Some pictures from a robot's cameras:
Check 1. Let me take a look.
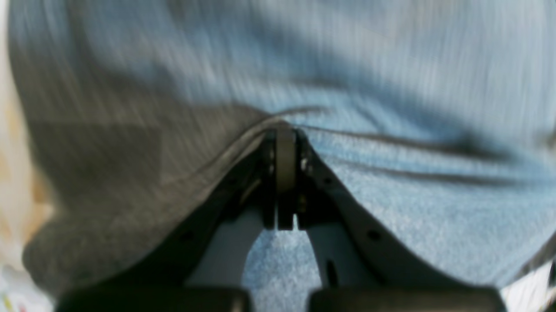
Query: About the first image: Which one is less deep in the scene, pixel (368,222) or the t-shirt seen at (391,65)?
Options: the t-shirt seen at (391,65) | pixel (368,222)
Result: pixel (368,222)
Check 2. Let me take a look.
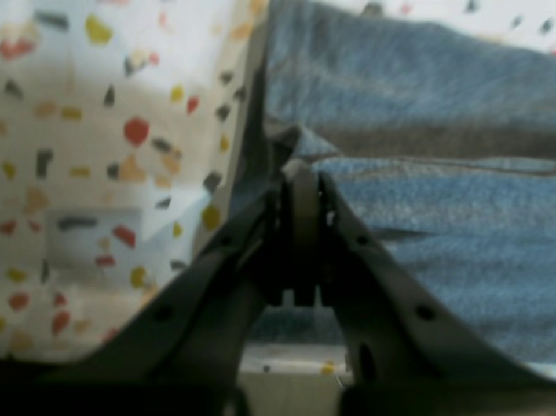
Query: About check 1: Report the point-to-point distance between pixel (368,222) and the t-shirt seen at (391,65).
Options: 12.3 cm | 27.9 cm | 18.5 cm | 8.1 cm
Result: 8.1 cm
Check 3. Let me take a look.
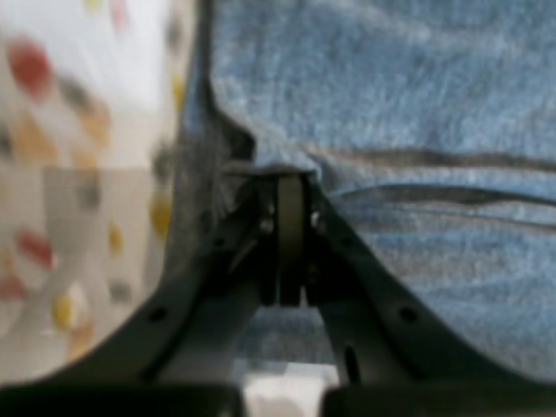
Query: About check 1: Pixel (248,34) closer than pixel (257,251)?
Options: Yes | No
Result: Yes
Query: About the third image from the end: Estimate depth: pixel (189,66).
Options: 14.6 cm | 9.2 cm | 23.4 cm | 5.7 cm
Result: 9.2 cm
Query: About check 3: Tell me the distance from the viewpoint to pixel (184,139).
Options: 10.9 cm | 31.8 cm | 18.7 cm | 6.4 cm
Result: 10.9 cm
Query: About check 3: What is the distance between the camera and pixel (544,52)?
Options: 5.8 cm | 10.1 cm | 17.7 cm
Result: 10.1 cm
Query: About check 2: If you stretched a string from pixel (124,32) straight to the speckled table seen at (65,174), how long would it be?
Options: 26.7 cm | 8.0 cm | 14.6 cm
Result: 8.0 cm
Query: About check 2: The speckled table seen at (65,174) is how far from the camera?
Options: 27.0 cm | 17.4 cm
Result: 17.4 cm
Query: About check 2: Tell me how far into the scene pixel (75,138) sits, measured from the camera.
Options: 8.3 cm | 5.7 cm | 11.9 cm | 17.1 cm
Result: 17.1 cm
